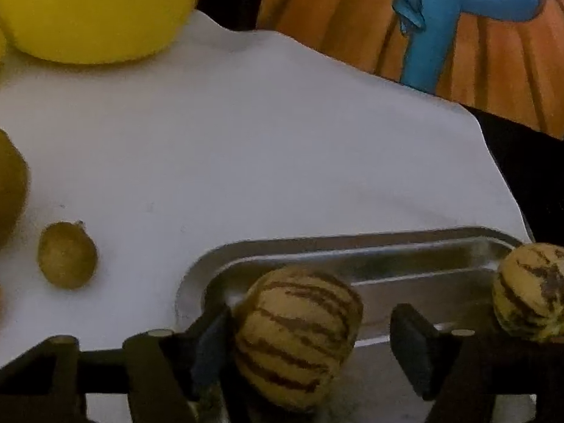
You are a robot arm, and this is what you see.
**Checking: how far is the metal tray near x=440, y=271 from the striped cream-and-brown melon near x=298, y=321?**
From the metal tray near x=440, y=271 to the striped cream-and-brown melon near x=298, y=321 it is 126 millimeters.

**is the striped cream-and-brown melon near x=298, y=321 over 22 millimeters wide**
Yep.

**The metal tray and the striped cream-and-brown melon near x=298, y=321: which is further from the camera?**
Of the pair the metal tray and the striped cream-and-brown melon near x=298, y=321, the one farther out is the metal tray.

